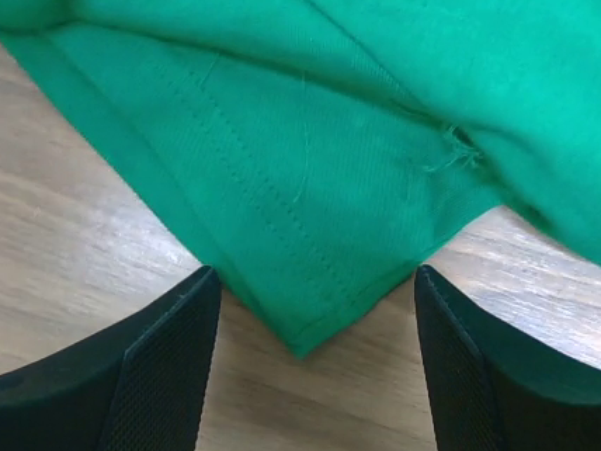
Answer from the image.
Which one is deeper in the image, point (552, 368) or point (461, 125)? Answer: point (461, 125)
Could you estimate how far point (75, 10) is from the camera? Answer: 0.138 m
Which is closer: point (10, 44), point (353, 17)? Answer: point (353, 17)
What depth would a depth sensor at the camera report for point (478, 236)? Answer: 0.149 m
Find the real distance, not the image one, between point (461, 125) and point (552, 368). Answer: 0.066 m
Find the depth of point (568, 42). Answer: 0.130 m
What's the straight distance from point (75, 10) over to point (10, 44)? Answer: 0.026 m
